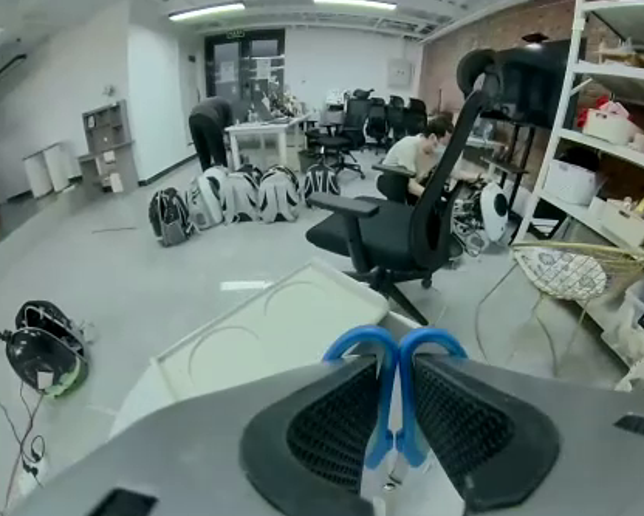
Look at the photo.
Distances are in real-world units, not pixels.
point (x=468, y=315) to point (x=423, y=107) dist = 8.1 ft.
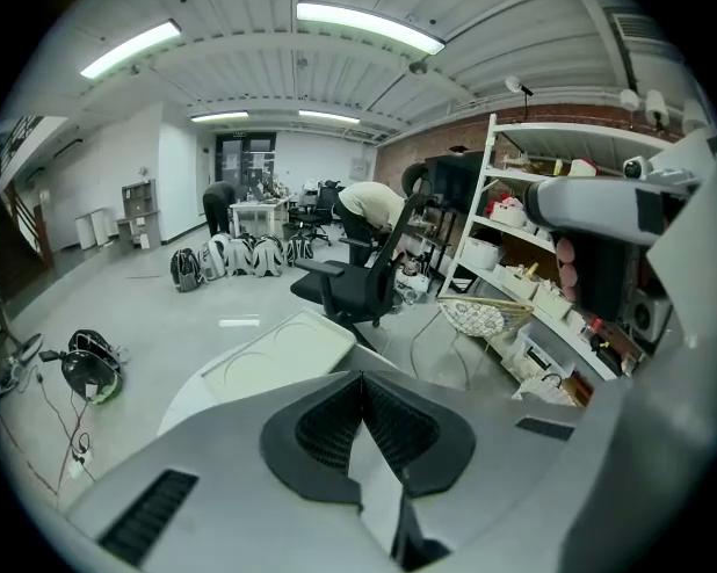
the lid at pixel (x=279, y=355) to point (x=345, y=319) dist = 3.0 ft.
